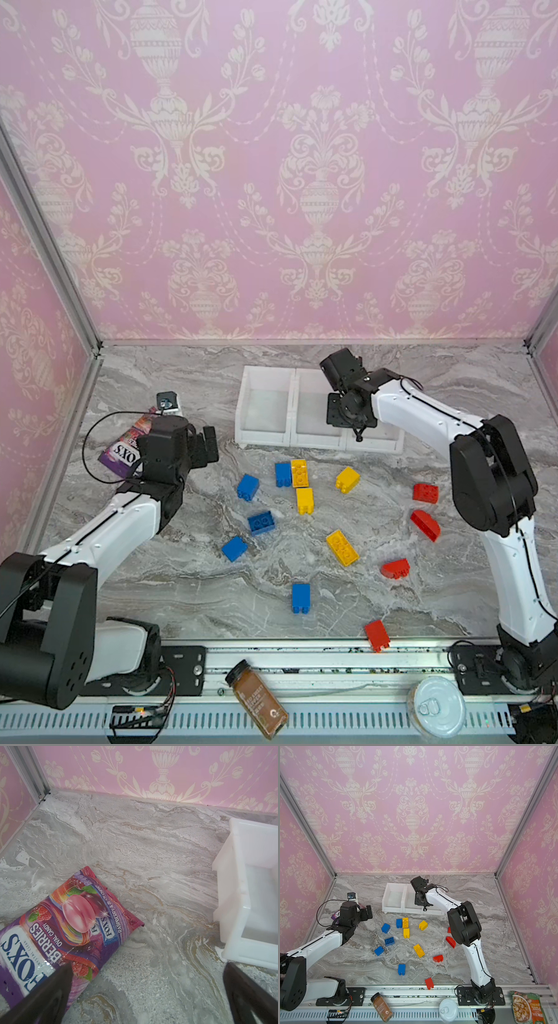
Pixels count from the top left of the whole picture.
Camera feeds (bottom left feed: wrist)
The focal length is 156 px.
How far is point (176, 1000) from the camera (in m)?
0.184
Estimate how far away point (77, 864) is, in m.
0.276
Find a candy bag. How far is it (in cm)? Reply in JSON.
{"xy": [62, 924], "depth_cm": 18.8}
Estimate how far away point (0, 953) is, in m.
0.180
